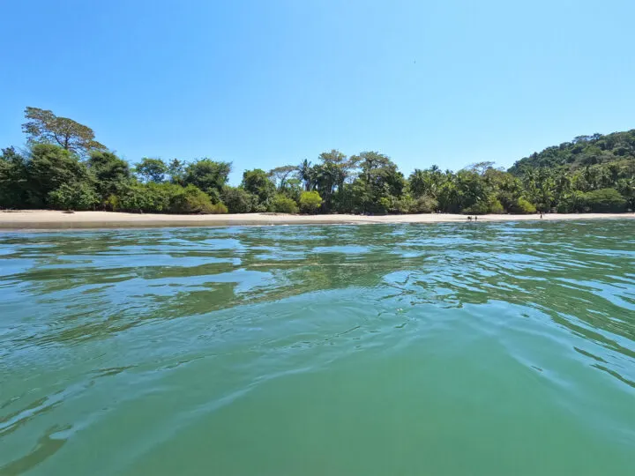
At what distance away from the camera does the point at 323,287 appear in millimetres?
6523

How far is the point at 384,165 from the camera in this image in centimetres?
5247

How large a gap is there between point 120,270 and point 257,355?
6619 mm

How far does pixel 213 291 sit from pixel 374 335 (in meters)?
3.52

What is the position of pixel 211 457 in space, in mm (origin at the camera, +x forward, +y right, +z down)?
(2039, -695, 1434)

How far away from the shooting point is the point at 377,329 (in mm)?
4246

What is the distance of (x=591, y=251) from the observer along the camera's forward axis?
12.2 metres

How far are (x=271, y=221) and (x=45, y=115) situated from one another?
113 ft

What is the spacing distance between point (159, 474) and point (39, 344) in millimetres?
2924

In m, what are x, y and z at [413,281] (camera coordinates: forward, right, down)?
(7.18, 2.20, 1.01)

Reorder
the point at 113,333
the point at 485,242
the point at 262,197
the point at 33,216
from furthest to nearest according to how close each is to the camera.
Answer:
1. the point at 262,197
2. the point at 33,216
3. the point at 485,242
4. the point at 113,333

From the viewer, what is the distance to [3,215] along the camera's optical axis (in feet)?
86.4

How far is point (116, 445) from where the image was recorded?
2.13 meters

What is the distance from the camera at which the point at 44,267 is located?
833 centimetres

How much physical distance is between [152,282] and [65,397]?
179 inches

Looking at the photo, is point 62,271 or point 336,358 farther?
point 62,271

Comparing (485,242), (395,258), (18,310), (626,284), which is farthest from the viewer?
(485,242)

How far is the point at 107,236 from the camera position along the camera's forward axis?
1714 cm

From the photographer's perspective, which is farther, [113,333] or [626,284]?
[626,284]

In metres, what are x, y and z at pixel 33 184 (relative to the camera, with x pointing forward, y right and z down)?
(32.69, -29.84, -5.60)

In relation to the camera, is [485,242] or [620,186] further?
[620,186]

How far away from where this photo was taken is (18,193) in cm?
3253

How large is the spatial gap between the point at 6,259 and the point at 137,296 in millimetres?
7328
